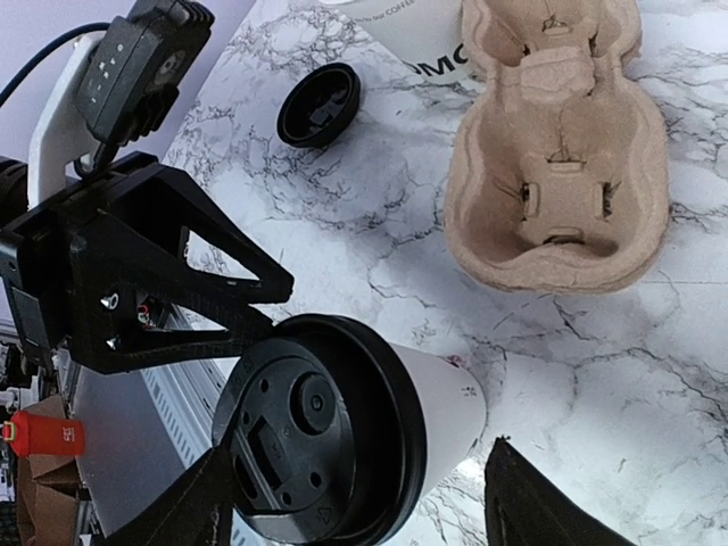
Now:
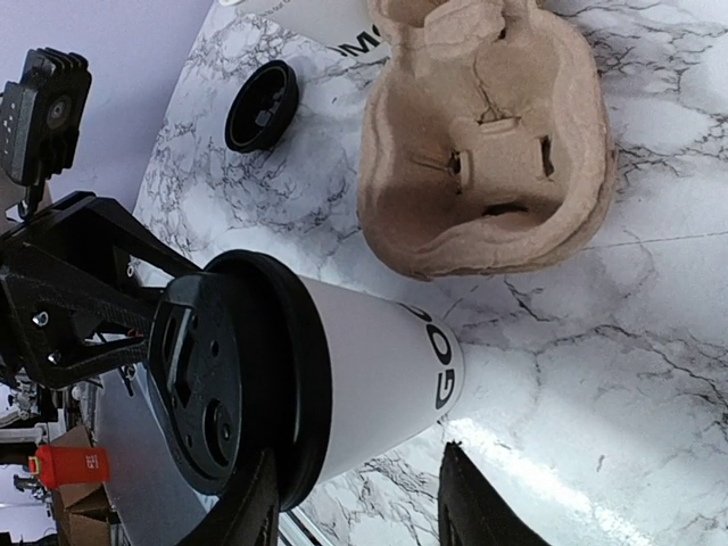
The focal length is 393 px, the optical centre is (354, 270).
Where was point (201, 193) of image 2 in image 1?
[237, 180]
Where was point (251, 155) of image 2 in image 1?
[301, 150]
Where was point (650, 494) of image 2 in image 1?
[660, 494]
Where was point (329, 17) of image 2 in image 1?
[419, 36]
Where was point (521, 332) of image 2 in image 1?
[564, 347]
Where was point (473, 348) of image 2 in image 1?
[519, 358]
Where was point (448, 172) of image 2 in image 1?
[519, 199]
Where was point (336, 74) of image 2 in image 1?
[401, 88]
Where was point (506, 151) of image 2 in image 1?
[570, 190]
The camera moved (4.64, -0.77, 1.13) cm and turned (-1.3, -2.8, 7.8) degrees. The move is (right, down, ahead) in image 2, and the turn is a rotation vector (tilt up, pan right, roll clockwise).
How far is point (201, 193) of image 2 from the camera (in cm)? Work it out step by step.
In image 1: (237, 180)
Lens distortion: too large to triangulate
Depth ~ 40.7 cm
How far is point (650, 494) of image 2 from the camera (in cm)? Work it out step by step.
In image 1: (660, 494)
Lens distortion: too large to triangulate
Depth ~ 11.2 cm
